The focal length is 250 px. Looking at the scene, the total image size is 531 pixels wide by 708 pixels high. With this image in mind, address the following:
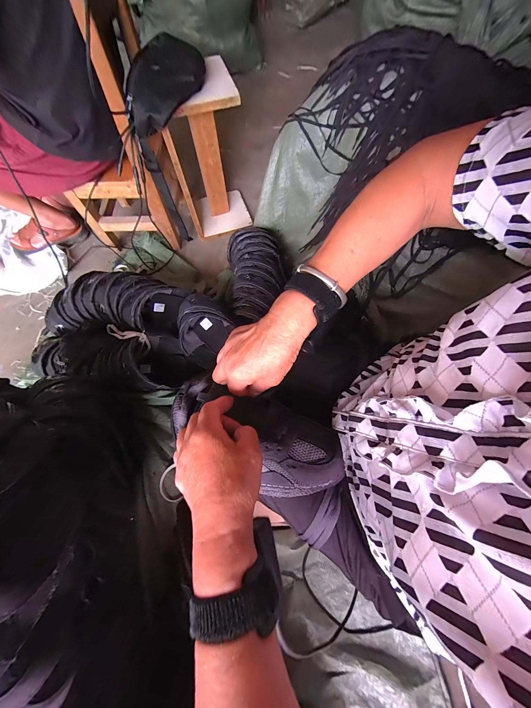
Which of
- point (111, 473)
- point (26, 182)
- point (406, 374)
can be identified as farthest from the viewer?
point (26, 182)

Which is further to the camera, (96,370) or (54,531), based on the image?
(96,370)

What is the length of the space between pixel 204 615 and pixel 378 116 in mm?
935

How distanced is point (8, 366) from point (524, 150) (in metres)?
1.192

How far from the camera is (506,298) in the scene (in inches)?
6.45

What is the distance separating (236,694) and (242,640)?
20 millimetres

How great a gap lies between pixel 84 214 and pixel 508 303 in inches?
42.07

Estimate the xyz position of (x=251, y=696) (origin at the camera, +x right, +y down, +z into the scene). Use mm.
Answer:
(-8, 191, 141)

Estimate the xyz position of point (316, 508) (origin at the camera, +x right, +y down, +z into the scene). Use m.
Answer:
(0.064, 0.196, 0.320)

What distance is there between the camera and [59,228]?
945mm

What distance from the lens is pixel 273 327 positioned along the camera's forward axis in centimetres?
25.8

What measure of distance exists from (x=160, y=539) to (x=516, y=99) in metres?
1.332

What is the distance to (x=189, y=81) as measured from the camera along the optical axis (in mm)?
570

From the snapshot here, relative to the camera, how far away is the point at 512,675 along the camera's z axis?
0.379 feet

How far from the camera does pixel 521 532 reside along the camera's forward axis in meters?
0.123

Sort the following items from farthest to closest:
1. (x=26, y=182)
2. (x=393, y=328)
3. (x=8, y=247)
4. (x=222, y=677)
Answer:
(x=8, y=247)
(x=26, y=182)
(x=393, y=328)
(x=222, y=677)

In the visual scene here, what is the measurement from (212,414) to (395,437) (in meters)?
0.170

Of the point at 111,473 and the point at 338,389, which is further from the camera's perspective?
the point at 111,473

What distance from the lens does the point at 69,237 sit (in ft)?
3.229

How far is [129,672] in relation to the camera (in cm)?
47.1

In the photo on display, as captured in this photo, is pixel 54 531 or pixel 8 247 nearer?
pixel 54 531

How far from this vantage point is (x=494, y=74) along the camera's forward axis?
21.71 inches

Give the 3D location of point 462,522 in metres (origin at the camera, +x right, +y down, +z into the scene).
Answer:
(0.113, 0.097, 0.145)
